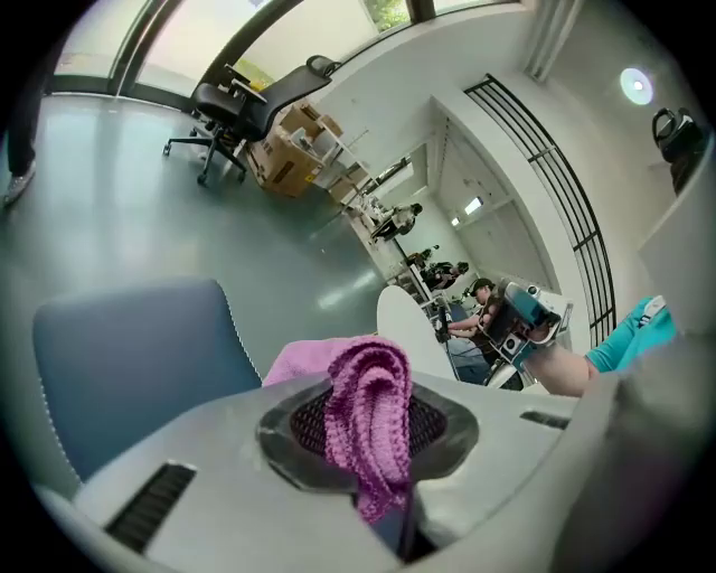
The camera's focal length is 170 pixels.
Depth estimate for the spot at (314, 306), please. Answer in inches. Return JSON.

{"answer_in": 47.0}

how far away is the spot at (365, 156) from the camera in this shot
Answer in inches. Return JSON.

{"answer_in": 101.7}

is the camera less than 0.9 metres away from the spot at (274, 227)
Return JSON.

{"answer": false}

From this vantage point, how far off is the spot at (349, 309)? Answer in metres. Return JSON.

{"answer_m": 1.557}

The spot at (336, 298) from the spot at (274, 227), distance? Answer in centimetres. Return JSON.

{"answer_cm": 77.8}

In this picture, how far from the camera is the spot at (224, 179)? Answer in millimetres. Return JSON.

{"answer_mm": 953}

